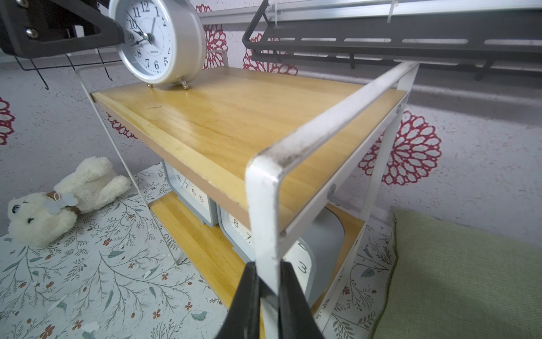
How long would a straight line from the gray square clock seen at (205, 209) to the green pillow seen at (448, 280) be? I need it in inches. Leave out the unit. 13.4
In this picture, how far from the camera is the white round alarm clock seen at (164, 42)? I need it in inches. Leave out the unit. 7.7
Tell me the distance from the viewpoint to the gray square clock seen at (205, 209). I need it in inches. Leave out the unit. 10.9
